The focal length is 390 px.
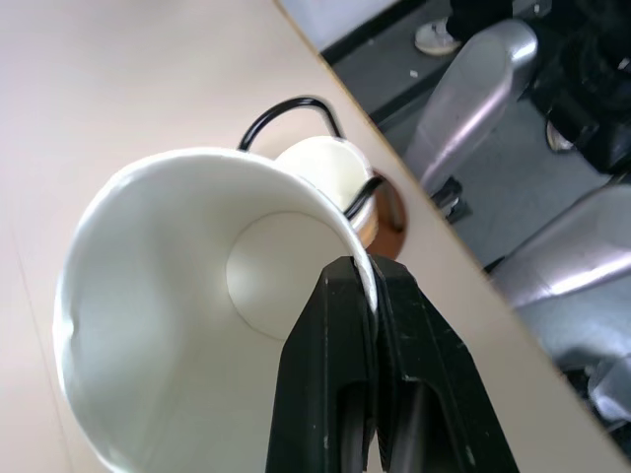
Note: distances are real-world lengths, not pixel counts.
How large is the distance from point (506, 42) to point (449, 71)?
0.095m

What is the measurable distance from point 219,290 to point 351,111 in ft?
0.837

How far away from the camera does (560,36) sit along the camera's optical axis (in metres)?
0.392

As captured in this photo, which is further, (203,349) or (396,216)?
(396,216)

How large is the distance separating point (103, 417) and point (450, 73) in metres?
0.548

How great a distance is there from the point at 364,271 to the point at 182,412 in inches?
2.51

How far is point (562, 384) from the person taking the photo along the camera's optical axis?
0.273 metres

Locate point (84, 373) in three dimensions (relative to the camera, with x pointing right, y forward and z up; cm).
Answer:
(-5.0, 8.2, -2.9)

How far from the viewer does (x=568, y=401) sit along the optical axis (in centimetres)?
27.0

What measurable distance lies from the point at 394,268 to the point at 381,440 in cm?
3.2

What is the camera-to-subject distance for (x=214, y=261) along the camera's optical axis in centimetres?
14.0

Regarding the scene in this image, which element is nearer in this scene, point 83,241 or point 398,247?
point 83,241

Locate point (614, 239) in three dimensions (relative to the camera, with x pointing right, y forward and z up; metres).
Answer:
(0.312, 0.401, -0.002)

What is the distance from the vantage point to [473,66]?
0.469m

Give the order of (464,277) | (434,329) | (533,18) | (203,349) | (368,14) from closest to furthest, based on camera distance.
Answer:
(434,329) → (203,349) → (464,277) → (533,18) → (368,14)

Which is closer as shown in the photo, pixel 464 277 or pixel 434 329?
pixel 434 329

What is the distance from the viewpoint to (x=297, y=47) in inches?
15.21

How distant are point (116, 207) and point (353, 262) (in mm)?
51

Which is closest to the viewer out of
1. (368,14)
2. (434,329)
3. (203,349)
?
(434,329)

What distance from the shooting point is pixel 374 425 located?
0.065m

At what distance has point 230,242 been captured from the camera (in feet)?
0.464

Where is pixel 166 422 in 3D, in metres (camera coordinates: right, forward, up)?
(-0.036, 0.094, -0.045)

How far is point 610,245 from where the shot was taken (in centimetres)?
40.6
